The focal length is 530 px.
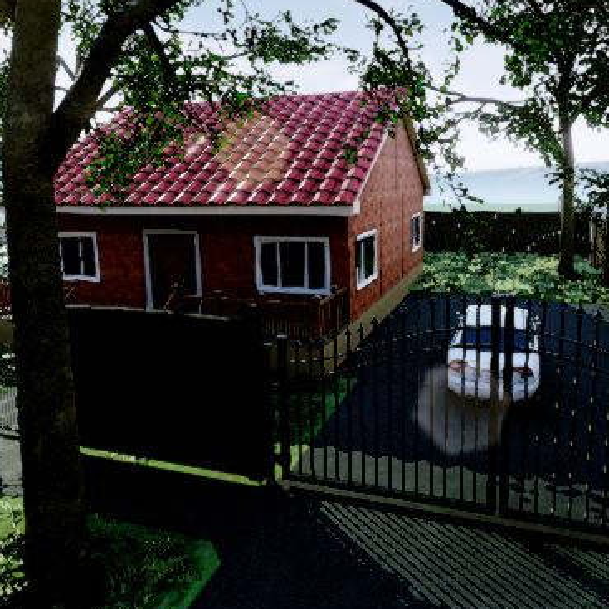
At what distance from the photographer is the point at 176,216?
46.7ft

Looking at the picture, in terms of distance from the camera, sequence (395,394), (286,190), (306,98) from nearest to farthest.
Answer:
1. (395,394)
2. (286,190)
3. (306,98)

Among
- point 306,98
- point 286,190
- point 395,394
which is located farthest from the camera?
point 306,98

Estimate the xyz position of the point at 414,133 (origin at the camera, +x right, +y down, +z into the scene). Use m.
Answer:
(3.85, -5.99, 17.77)

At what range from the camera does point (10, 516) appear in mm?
7702

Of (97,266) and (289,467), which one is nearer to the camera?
(289,467)

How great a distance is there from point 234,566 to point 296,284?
7.74m

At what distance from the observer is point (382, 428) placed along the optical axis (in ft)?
30.7

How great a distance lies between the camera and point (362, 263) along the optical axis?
13718mm

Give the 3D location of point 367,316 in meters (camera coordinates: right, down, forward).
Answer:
(1.77, 0.26, 14.42)

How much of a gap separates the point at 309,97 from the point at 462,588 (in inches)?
581

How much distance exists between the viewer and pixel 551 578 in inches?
235

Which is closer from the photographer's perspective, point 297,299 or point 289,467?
point 289,467

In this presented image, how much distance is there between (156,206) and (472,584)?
11.0m

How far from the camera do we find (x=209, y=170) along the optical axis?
14266 millimetres

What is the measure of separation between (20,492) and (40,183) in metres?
5.11

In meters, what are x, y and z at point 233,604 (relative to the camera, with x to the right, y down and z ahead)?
(-0.72, 3.14, 5.98)

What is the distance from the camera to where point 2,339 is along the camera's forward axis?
48.6 feet

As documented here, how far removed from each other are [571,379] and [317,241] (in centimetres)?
642

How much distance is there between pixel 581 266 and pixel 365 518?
1974 centimetres

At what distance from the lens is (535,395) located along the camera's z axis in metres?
9.73

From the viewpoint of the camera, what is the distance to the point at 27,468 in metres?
5.78
